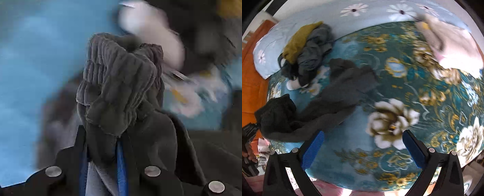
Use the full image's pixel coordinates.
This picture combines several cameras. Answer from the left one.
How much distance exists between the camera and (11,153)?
28.9 centimetres

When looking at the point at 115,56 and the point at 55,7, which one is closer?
the point at 115,56

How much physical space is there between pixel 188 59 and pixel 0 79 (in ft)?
1.065

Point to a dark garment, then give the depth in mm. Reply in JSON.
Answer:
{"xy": [119, 88], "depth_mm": 112}

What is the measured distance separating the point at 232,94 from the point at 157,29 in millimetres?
267

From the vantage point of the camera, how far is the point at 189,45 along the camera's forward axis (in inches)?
13.62

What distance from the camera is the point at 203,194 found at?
0.238 feet

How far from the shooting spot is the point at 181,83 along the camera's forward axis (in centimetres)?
41.2

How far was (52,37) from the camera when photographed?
34.1 cm

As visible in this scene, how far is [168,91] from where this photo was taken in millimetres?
398

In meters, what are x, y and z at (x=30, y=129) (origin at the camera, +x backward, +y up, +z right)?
(-0.307, -0.053, -0.141)

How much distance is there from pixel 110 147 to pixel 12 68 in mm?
272

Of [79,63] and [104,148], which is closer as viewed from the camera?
[104,148]

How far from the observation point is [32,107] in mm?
313

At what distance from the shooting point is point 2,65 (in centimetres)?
30.6

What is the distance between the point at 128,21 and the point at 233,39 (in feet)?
0.661

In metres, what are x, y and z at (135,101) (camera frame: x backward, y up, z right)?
(-0.117, -0.002, 0.008)

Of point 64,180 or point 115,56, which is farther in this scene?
point 115,56
